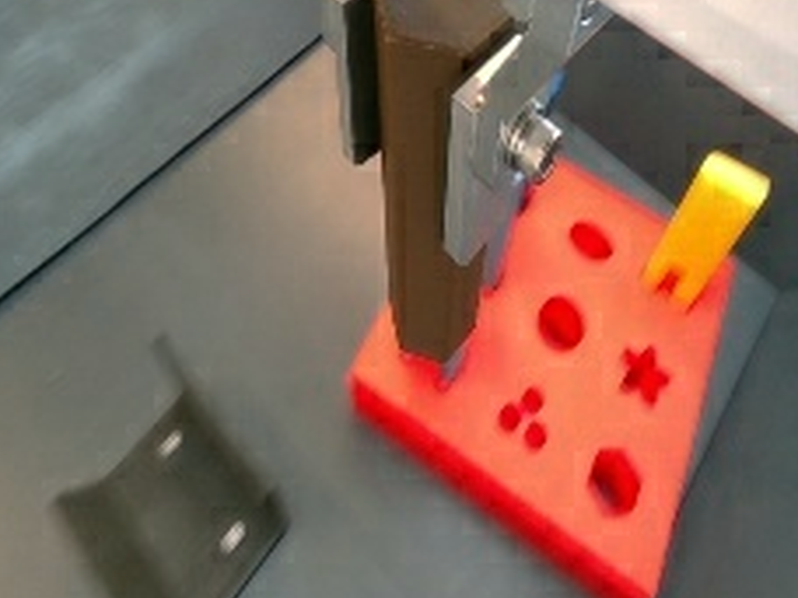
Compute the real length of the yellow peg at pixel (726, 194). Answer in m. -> approx. 0.097 meters
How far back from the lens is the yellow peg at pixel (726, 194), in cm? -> approx. 35.9 centimeters
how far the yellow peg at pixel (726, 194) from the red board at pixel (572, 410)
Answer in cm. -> approx. 15.0 centimeters
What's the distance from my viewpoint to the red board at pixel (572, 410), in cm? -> approx. 39.4 centimeters
